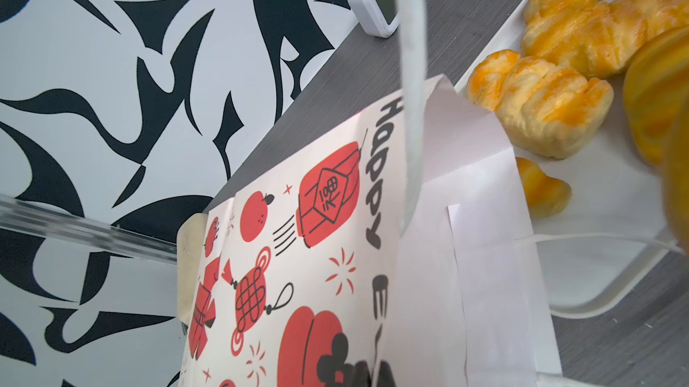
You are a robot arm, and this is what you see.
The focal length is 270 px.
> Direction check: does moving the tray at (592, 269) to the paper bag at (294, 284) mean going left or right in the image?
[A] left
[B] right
A
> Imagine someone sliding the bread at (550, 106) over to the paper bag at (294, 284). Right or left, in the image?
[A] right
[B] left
B
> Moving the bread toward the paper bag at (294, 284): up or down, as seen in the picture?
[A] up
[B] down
B
